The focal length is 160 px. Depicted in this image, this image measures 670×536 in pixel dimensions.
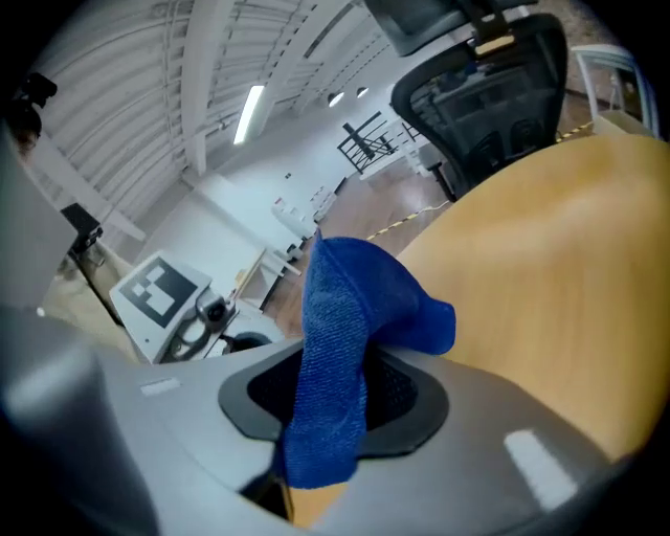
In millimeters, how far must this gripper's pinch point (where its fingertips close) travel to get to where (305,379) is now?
36

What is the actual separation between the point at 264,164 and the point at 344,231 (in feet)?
9.05

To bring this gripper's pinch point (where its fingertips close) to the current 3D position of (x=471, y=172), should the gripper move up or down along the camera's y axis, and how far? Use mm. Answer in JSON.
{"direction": "up", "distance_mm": 358}

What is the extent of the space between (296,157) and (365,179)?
6.491 feet

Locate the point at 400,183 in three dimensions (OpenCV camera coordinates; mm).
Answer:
(955, -1191, 2111)

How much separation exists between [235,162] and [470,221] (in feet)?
14.04

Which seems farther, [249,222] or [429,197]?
[249,222]

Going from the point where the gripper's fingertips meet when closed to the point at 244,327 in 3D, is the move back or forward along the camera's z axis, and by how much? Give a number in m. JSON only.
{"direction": "forward", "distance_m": 0.040}

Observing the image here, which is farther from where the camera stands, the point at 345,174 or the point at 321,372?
the point at 345,174

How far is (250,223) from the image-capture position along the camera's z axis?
2.96 meters

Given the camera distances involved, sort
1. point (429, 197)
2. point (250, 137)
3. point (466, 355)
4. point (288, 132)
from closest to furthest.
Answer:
point (466, 355), point (429, 197), point (250, 137), point (288, 132)

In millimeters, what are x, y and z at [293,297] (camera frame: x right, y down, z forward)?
(-652, 524, 2343)

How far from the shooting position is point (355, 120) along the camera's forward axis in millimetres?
4251

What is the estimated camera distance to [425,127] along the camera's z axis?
29.0 cm

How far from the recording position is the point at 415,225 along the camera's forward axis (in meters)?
1.40

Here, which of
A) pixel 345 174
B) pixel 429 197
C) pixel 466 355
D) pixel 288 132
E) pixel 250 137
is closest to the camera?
pixel 466 355

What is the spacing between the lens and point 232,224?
9.203 ft

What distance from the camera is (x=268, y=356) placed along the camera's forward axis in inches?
2.72

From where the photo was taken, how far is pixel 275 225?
3310mm

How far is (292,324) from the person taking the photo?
6.396ft

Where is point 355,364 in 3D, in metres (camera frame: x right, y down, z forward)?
(0.010, 0.053, 0.074)

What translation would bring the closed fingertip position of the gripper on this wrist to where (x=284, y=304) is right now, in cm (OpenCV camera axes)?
(-82.6, 59.7, 231.5)

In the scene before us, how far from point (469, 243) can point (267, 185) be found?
4018 millimetres

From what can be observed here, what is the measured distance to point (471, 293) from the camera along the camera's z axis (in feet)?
0.47

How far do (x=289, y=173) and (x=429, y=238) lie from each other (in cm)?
425.9

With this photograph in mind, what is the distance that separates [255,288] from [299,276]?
3.186 feet

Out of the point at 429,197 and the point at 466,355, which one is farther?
the point at 429,197
